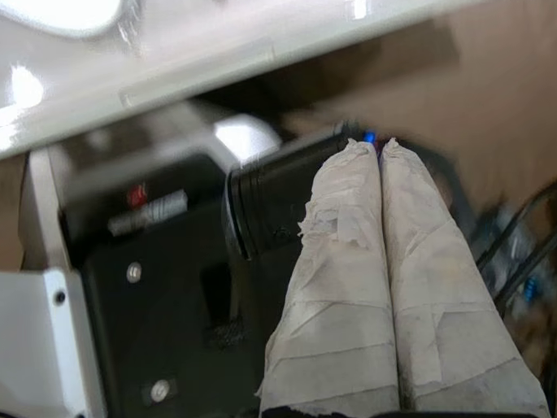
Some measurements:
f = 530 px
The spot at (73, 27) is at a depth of 55.2 cm.
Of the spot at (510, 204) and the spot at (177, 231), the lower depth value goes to the spot at (177, 231).
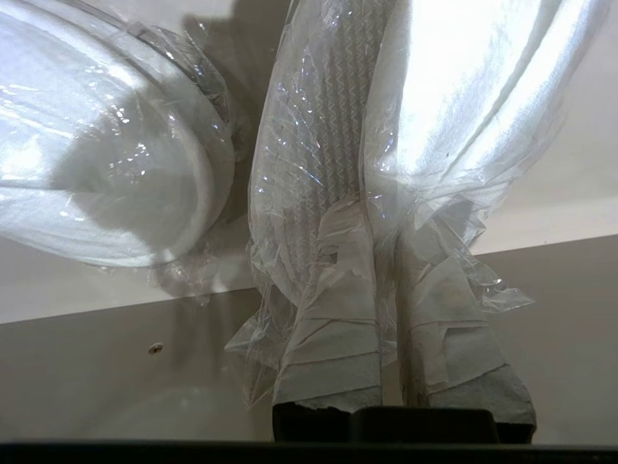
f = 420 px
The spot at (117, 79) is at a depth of 16.8 cm.
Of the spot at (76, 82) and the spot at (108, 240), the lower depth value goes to the spot at (76, 82).
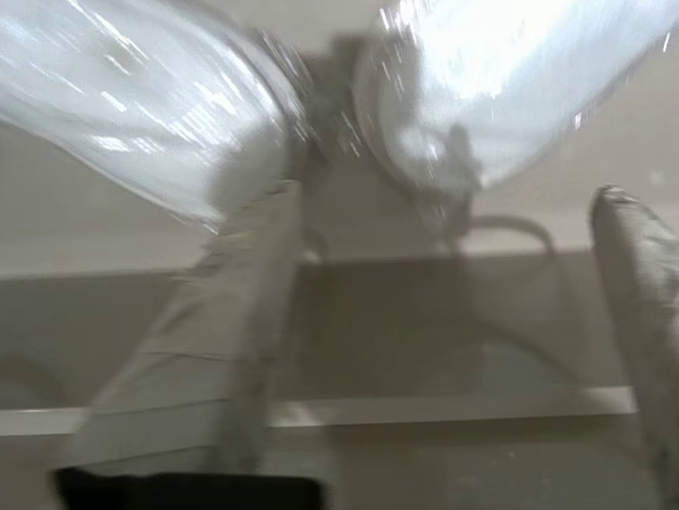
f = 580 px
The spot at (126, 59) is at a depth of 30.6 cm.
